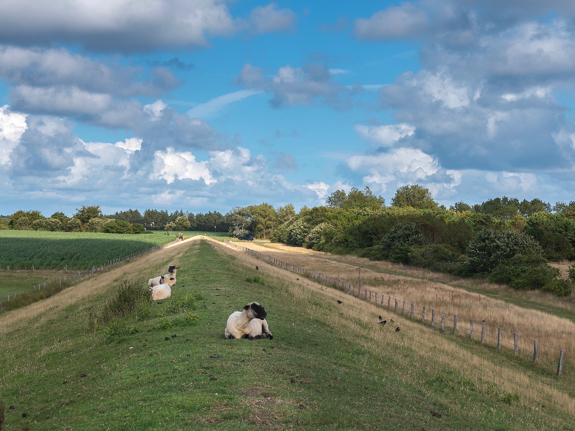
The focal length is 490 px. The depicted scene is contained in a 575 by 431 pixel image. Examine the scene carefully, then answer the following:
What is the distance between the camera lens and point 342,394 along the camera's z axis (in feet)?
36.5

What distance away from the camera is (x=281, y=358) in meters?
13.2

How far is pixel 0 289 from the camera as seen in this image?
46.5 m

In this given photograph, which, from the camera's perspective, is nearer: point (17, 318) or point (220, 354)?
point (220, 354)

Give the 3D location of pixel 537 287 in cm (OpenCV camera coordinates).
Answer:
(2282, 660, 4529)

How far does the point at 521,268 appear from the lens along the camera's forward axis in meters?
48.3

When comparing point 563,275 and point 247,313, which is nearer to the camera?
point 247,313

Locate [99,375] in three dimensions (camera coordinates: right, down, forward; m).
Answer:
(-5.07, 4.33, 13.04)

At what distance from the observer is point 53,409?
11.4m

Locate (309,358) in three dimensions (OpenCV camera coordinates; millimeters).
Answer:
(633, 4179, 14311)

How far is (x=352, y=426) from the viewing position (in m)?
8.96

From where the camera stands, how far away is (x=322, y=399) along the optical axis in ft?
33.5

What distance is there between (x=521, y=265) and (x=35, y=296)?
146ft

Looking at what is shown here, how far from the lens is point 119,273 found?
4791 centimetres

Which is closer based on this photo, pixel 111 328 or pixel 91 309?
pixel 111 328

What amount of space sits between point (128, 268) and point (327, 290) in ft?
77.6

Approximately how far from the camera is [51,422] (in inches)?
404

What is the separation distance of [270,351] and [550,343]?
19.7 m

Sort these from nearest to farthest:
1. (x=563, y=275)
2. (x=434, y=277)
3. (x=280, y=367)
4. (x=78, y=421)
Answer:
(x=78, y=421)
(x=280, y=367)
(x=563, y=275)
(x=434, y=277)

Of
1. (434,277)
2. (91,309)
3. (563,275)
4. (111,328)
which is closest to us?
(111,328)

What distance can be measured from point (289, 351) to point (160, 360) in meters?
3.79

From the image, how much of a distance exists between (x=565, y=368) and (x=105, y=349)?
2015cm

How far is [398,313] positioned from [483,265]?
23.9 m
